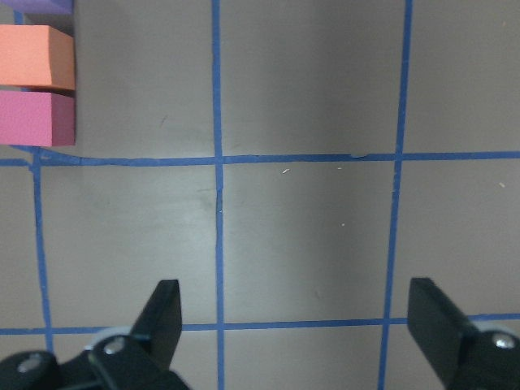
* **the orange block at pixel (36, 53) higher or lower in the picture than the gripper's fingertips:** higher
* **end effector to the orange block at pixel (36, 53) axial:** 27.7cm
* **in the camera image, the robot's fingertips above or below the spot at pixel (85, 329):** above
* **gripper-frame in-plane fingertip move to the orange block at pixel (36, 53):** left 26.6cm, then up 13.5cm
